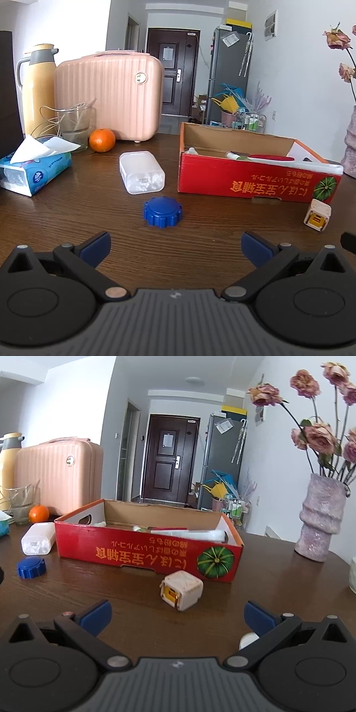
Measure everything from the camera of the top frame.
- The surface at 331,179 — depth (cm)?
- 31.4 cm
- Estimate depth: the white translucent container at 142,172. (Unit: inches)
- 12.5 in
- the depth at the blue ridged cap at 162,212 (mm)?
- 262 mm
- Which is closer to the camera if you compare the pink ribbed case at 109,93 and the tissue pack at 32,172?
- the tissue pack
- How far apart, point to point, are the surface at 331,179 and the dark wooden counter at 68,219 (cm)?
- 45.5 cm
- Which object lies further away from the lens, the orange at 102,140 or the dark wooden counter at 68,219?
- the orange
